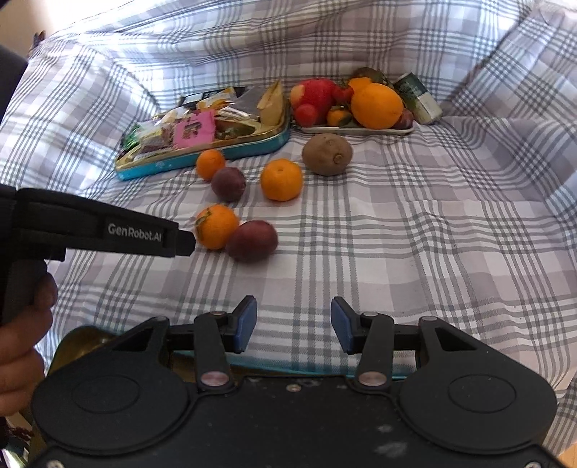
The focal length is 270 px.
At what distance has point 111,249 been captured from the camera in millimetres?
88

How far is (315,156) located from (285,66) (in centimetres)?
28.5

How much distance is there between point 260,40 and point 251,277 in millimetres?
387

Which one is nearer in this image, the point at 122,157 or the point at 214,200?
the point at 214,200

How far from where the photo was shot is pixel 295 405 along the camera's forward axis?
4.9cm

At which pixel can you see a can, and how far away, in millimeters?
(418,97), 376 millimeters

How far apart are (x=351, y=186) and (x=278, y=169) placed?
0.079 m

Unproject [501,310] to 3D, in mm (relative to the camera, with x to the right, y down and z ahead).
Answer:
(158, 55, 157)

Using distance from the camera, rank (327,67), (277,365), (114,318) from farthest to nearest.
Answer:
(327,67) > (114,318) > (277,365)

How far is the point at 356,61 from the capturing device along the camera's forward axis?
1.301 feet

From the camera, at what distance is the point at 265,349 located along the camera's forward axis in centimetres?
17.3

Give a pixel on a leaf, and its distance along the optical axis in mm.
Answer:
(204, 218), 225 mm

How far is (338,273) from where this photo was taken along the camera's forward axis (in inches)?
8.24

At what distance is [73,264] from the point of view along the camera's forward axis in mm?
251

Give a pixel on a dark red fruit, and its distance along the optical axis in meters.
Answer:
[252,240], 0.212 meters

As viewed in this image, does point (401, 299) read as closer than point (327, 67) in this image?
Yes

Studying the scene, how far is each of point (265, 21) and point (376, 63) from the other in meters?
0.206

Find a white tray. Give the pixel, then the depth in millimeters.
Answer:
(357, 130), 352 millimeters

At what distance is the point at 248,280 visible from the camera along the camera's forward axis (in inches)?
8.42

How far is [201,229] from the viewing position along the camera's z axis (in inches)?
8.93

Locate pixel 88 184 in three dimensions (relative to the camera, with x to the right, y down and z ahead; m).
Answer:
(-0.374, -0.098, 0.374)
